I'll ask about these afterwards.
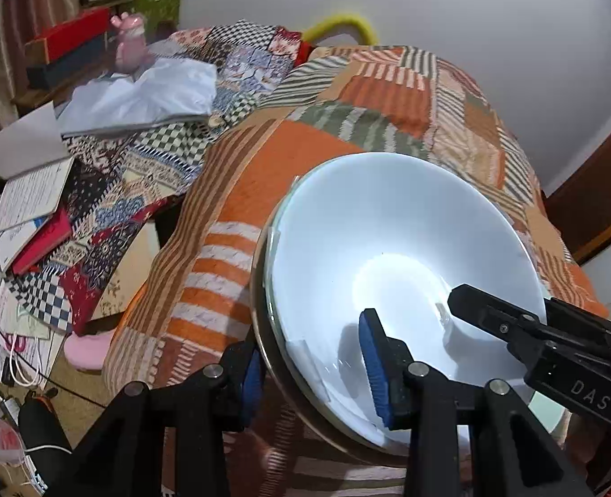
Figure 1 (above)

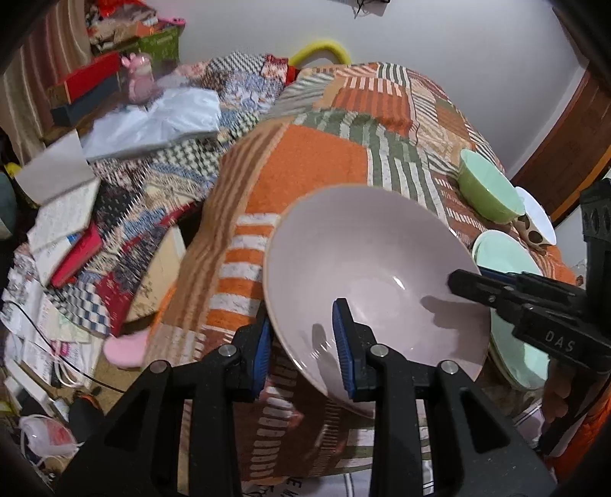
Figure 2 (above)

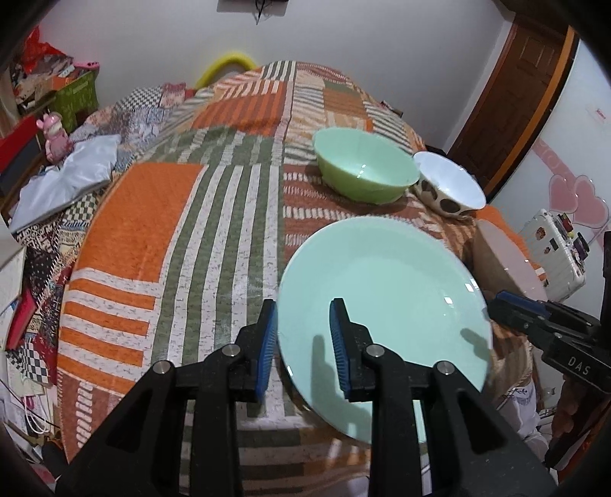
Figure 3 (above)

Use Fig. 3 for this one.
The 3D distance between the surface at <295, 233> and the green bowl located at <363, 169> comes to 0.176 metres.
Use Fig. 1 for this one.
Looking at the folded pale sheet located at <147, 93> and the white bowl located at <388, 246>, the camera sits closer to the white bowl.
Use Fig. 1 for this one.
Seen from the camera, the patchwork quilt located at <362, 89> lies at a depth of 0.435 metres.
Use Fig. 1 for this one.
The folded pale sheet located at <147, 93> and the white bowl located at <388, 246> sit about 0.627 metres from each other.
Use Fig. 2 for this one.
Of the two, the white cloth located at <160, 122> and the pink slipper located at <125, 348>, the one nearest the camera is the pink slipper.
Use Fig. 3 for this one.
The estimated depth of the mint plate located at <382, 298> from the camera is 0.179 metres.
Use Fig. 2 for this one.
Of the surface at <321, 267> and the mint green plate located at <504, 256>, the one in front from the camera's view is the surface at <321, 267>.
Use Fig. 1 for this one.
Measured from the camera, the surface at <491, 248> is 0.140 metres away.
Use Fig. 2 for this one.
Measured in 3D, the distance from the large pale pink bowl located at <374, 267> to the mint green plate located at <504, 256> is 0.195 metres.
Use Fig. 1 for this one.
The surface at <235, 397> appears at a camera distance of 0.070 metres.
